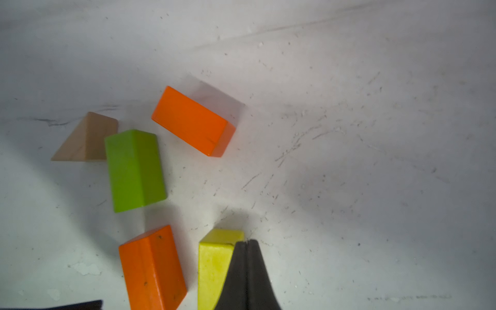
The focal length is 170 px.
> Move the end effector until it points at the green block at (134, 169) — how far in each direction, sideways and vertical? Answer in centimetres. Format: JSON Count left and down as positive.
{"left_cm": 9.1, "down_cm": -1.2}
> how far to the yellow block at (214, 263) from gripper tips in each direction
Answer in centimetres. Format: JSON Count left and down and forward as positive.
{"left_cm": 2.2, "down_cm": 3.4, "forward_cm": 1.5}
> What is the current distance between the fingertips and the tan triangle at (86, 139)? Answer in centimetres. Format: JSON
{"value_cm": 16.4}
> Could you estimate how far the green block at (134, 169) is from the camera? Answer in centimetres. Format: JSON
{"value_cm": 14.1}
